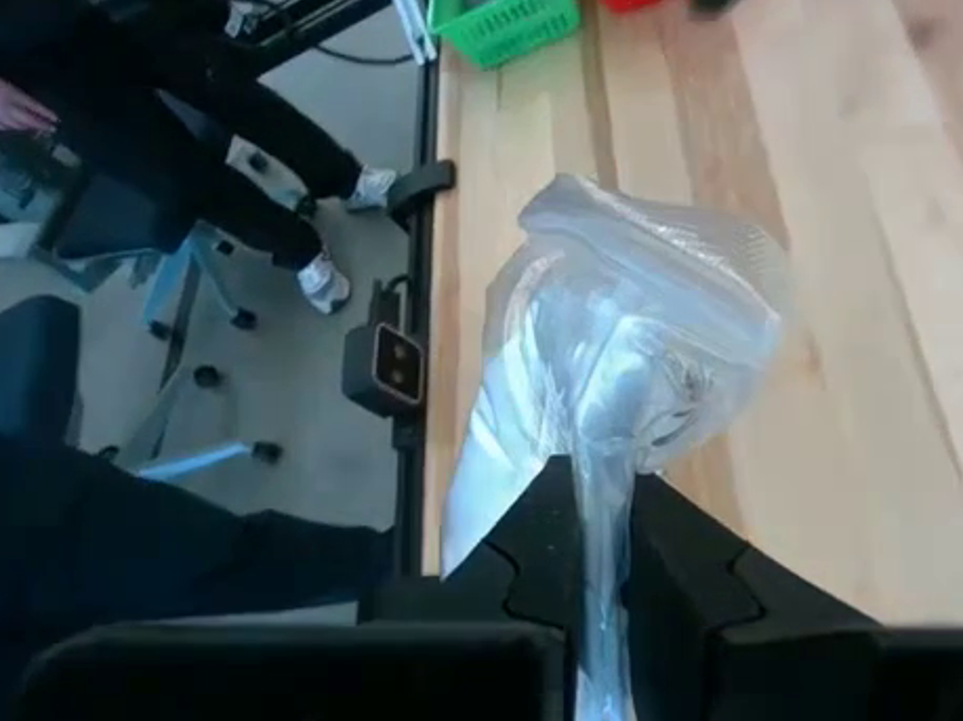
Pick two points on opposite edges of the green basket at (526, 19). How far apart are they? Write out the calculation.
Real size: about 10.6 cm
Opposite edges: (432, 28), (575, 28)
Size in the image = 575 - 432 = 143 px
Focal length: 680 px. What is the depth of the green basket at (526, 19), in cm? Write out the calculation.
Depth = focal length * real size / size in the image = 680 * 10.6 / 143 = 50.4 cm
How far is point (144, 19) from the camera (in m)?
0.650
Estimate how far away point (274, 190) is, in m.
1.898
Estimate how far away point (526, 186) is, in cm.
47.1
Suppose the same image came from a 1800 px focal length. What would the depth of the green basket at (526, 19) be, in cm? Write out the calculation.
Depth = focal length * real size / size in the image = 1800 * 10.6 / 143 = 133.4 cm
